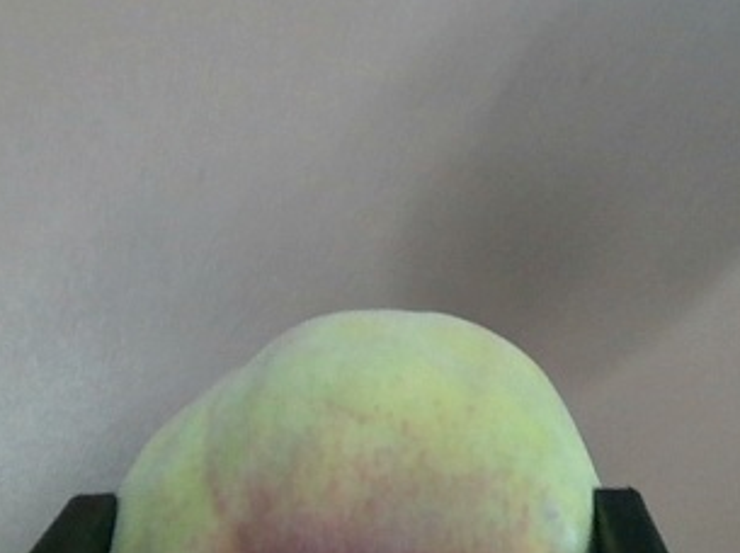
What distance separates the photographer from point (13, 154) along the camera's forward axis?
0.253 meters

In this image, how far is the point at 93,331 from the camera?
0.263m

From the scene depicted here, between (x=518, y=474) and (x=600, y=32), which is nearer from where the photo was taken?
(x=518, y=474)

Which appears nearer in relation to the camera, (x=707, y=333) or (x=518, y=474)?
(x=518, y=474)

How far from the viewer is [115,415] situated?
268mm

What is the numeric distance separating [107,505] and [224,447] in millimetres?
25

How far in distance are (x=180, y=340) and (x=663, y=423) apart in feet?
0.430

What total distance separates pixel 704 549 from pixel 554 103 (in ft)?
0.419

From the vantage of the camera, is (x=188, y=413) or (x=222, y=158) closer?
(x=188, y=413)

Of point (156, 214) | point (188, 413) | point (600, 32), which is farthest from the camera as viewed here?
point (156, 214)

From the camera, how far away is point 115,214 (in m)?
0.254

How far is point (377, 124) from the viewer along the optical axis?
240 millimetres

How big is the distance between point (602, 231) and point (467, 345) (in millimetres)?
101

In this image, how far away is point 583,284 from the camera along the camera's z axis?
244mm

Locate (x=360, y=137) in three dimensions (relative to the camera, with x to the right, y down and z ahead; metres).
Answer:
(-0.002, -0.036, 0.241)

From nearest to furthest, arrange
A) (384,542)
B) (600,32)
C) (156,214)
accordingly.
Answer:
(384,542) < (600,32) < (156,214)

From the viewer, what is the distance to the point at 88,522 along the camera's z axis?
14.8 centimetres

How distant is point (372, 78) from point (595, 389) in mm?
100

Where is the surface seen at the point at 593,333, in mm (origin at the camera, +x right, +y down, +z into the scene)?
(59, 15, 246)

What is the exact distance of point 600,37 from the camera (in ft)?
0.747

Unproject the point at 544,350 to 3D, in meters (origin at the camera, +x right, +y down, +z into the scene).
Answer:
(0.046, 0.019, 0.249)

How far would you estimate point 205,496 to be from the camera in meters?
0.141

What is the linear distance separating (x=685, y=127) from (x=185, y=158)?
0.424 ft
